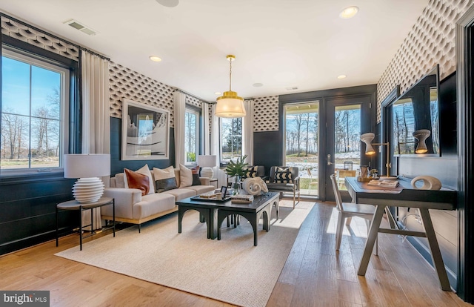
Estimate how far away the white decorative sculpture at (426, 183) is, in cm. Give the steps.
Edges: (411, 181), (441, 183)
Actual size ≈ 25.7 cm
Size in pixels = √((441 - 411)² + (183 - 181)²) = 30 px
Focal length ≈ 230 px
Depth = focal length × actual size / size in pixels = 230 × 25.7 / 30 = 197.0 cm
